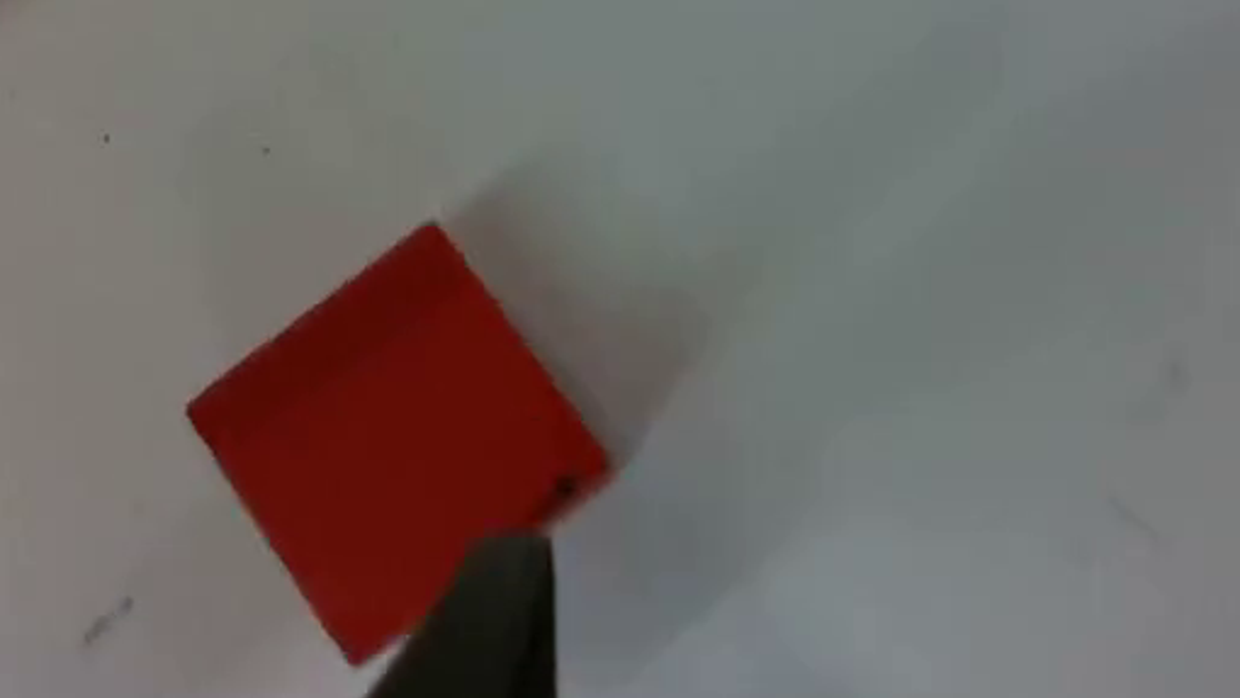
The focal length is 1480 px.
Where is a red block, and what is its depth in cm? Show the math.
Position in the image: (395, 431)
Opposite edges: (267, 538), (525, 346)
Span in pixels = sqrt((525 - 267)**2 + (538 - 346)**2) = 322 px
Physical span ~ 4.9 cm
Depth = focal length * physical span / span in pixels = 1480 * 4.9 / 322 = 22.5 cm
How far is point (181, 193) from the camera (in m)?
0.294
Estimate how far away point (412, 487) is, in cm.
22.9
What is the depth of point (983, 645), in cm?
27.5
